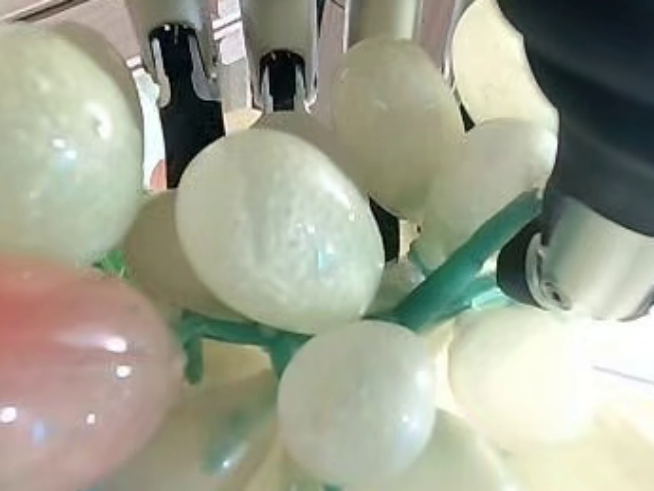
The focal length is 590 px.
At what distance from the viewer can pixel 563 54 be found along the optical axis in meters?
0.062

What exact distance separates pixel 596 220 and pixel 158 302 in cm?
6.3

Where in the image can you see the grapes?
(281, 228)

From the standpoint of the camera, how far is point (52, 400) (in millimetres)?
72

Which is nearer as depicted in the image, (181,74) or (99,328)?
(99,328)

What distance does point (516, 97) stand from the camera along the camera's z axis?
11.3cm

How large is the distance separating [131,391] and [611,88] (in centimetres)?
6.8

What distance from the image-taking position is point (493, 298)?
0.100 meters

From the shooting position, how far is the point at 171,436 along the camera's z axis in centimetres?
9.4

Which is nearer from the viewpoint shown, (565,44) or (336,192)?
(565,44)

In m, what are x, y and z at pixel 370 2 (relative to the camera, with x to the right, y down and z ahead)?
(0.010, -0.055, 0.133)

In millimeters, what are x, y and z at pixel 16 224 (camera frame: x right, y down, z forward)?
(-39, -3, 76)

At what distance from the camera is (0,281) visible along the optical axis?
0.073 metres

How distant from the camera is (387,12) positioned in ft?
0.438

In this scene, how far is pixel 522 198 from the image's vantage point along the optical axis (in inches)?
3.64

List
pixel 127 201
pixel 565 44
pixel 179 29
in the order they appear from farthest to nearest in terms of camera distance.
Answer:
1. pixel 179 29
2. pixel 127 201
3. pixel 565 44

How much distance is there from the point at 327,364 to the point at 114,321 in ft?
0.101

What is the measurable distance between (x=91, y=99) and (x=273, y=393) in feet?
0.169
